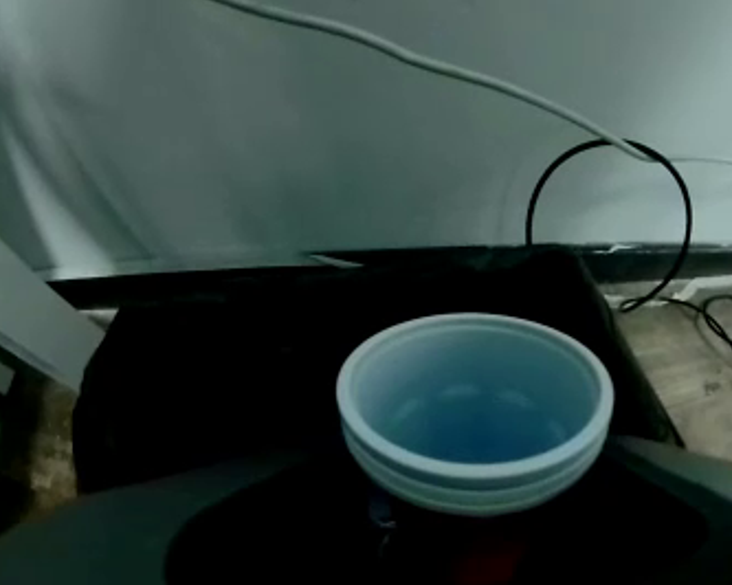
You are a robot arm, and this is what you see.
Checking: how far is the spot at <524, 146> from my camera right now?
The depth is 28 cm.
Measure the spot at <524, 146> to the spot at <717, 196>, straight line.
roughly 32 cm
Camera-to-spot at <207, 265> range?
48 cm, roughly.
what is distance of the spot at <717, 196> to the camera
It's 27 cm away.
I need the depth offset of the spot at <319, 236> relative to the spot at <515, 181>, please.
Around 10 cm deeper.
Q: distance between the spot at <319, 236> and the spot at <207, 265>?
I'd say 18 cm.
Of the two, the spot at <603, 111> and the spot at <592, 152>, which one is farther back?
The spot at <592, 152> is more distant.
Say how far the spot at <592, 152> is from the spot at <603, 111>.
It's about 5 cm.
